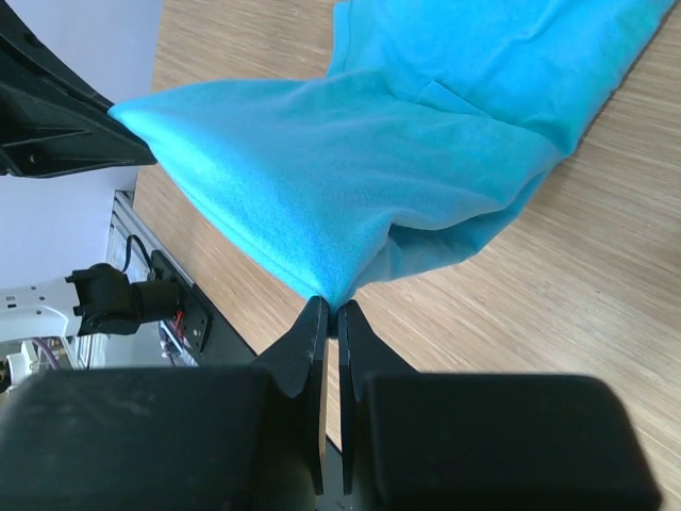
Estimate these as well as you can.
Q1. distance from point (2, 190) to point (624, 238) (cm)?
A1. Roughly 86.4 cm

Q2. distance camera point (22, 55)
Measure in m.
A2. Roughly 0.218 m

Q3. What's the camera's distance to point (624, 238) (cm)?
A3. Roughly 24.7 cm

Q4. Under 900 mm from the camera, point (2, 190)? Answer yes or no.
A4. Yes

